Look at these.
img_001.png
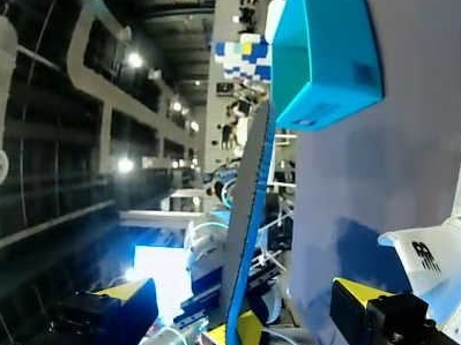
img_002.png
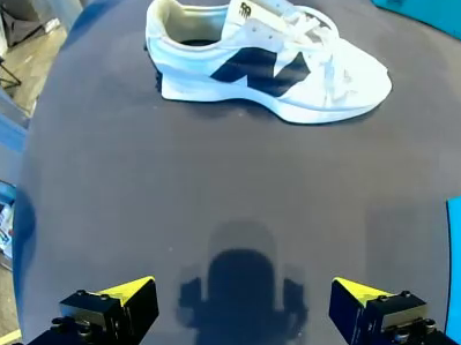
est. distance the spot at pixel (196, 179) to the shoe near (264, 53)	15 centimeters
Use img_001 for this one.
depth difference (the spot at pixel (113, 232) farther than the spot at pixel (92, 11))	175 centimeters
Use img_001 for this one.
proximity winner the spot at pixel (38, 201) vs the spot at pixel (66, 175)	The spot at pixel (38, 201)
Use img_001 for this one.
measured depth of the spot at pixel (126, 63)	637 centimeters
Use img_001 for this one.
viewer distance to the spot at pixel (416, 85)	26 centimeters
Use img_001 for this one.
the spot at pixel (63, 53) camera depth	395 centimeters
